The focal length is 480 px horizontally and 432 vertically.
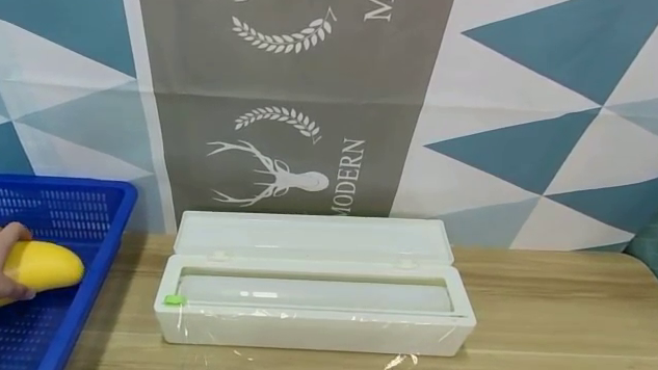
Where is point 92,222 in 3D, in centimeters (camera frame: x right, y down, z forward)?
(-33.0, 5.8, 63.9)

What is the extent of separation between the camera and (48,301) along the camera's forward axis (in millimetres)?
547

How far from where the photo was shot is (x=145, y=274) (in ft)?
2.05

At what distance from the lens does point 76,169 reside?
60.5cm

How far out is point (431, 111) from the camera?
55.8cm

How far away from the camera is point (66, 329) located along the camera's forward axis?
16.67 inches

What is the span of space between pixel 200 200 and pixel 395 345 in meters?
0.32

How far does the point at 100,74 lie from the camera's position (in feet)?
1.68

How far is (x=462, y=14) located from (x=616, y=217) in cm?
39.2

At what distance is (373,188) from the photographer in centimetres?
63.2

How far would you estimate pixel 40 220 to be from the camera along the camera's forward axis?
63.2cm

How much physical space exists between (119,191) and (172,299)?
19.8 centimetres

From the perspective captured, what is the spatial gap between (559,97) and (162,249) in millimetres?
534

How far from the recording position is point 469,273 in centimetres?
70.8

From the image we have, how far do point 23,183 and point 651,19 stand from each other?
732 millimetres

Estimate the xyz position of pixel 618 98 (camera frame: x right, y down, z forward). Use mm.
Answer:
(292, -98, 539)

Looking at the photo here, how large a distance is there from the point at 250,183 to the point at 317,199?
0.304 feet

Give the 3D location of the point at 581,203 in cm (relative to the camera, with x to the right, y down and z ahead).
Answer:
(32.1, 2.7, 66.9)
